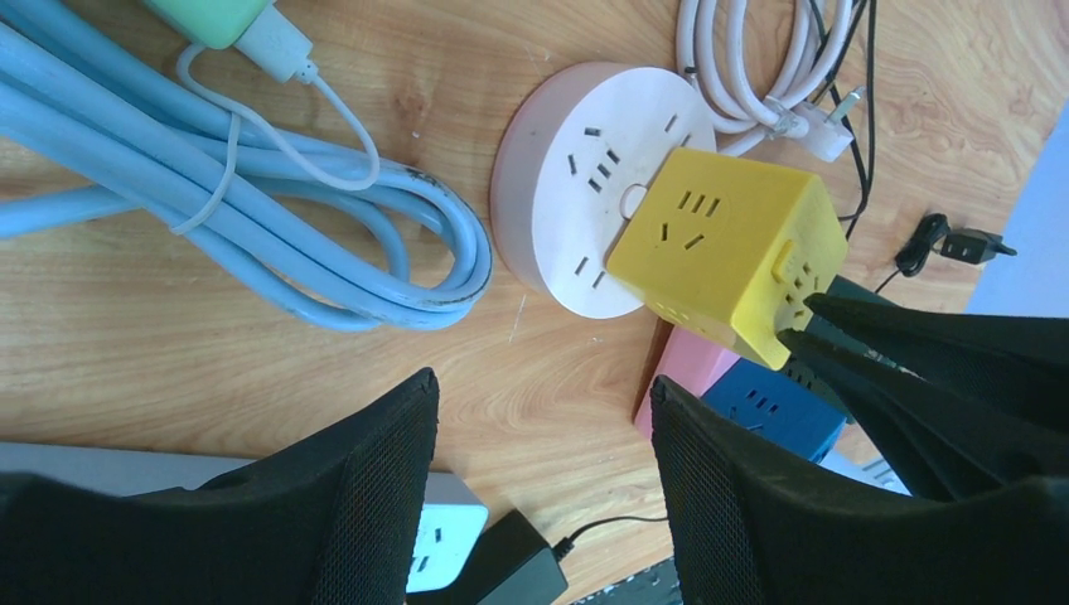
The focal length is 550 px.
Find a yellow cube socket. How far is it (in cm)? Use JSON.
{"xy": [729, 248], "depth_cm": 18.4}
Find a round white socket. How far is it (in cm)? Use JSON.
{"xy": [599, 126], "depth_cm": 19.1}
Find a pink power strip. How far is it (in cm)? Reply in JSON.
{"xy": [696, 362], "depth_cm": 28.4}
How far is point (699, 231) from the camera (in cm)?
19.4
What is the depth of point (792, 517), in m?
0.060
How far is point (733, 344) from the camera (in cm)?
19.6
